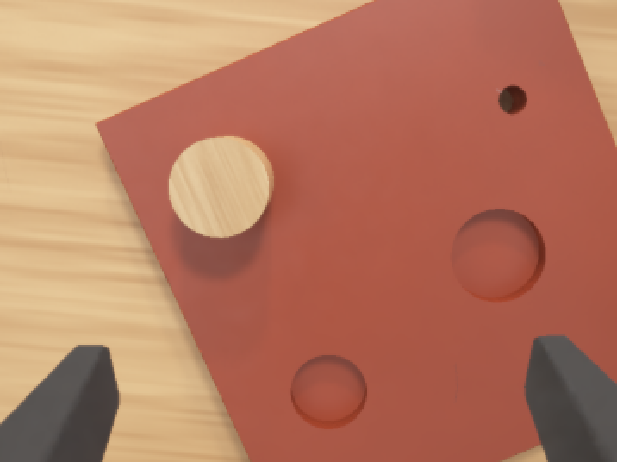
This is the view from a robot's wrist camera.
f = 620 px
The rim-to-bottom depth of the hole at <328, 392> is 0.2 in.
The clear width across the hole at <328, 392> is 0.9 in.
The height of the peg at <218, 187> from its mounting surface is 0.7 in.
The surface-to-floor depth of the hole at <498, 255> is 0.2 in.
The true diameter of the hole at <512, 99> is 0.3 in.
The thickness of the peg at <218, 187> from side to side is 1.0 in.
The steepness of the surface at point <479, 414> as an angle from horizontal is 0°.
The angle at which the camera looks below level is 80°.
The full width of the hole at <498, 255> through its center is 1.0 in.
